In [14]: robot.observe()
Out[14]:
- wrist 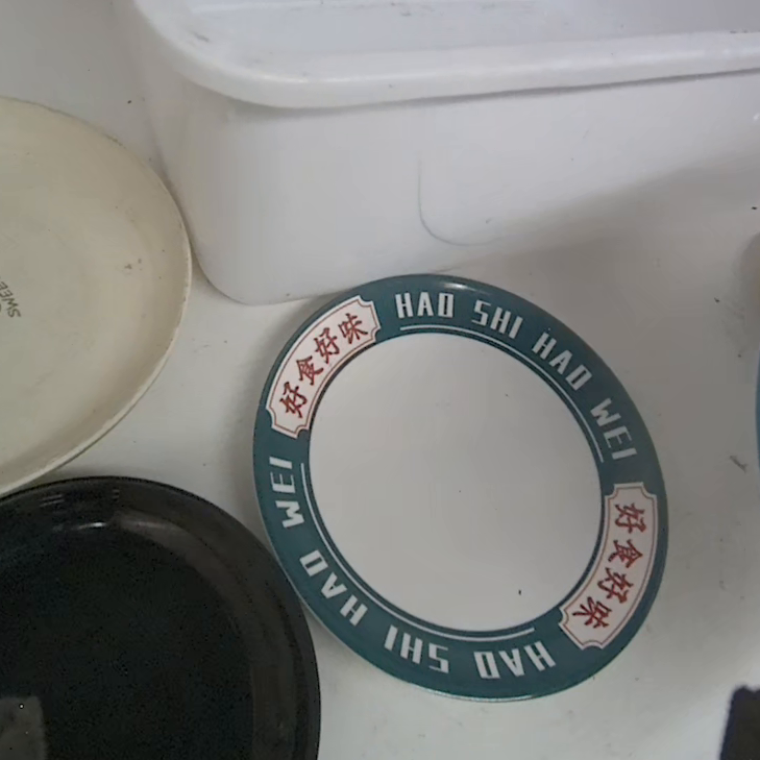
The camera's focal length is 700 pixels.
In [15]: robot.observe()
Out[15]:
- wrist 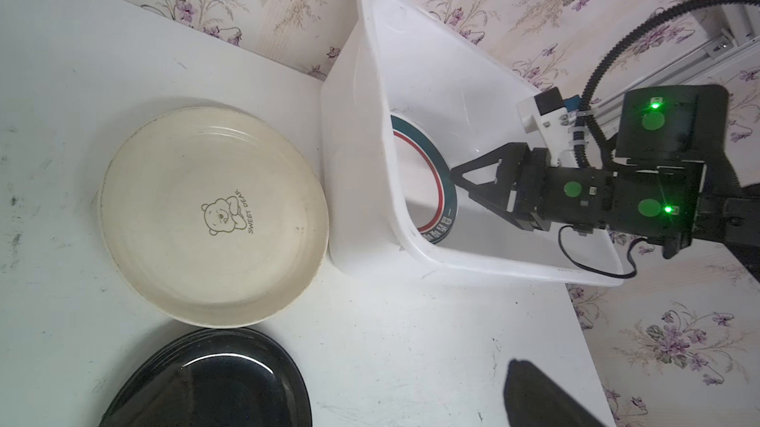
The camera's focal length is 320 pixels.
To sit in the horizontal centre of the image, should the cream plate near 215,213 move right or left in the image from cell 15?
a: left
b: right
b
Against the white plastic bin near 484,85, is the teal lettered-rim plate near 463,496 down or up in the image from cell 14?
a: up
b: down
b
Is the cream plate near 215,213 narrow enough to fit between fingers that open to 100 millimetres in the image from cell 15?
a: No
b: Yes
a
